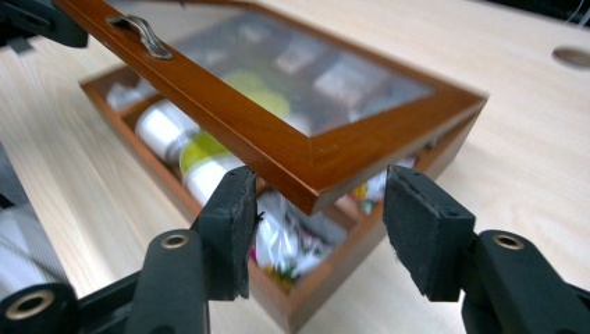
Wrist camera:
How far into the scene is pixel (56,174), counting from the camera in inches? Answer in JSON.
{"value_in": 10.1}
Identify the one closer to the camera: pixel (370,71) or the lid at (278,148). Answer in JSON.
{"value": "lid at (278,148)"}
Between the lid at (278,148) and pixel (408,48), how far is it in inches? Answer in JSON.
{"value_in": 13.4}
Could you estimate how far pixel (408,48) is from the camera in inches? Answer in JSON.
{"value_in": 14.6}
